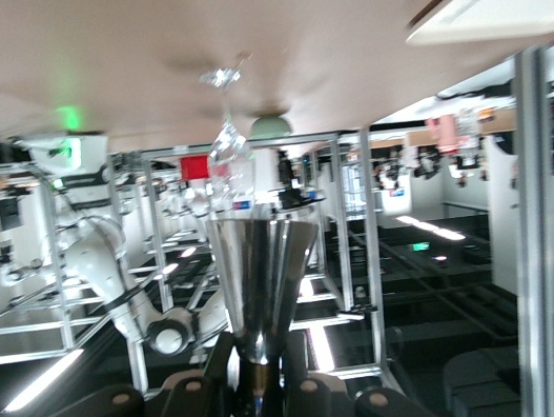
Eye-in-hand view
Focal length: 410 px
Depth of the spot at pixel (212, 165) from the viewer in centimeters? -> roughly 69.3cm
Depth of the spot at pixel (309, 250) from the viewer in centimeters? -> roughly 13.3cm
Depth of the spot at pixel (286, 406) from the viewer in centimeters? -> roughly 10.8cm
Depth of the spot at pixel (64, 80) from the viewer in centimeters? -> roughly 59.6cm
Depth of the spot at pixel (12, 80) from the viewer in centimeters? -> roughly 56.8cm
